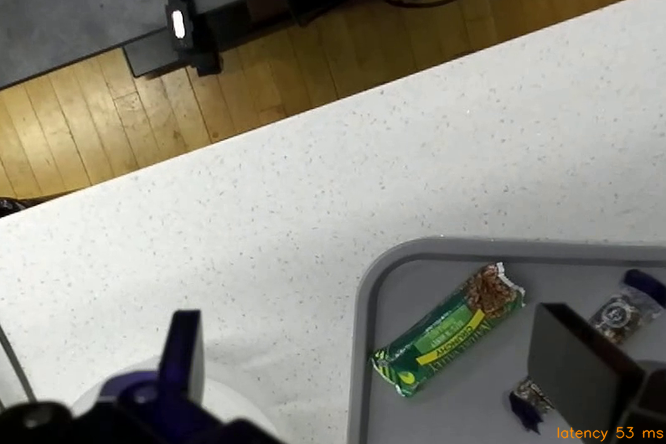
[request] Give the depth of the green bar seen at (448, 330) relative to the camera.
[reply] approx. 50.1 centimeters
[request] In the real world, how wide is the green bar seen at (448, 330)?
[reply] approx. 4.1 centimeters
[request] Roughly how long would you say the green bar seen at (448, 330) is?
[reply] approx. 13.1 centimeters
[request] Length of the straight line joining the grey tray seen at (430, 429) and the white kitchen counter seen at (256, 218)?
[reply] approx. 24.8 centimeters
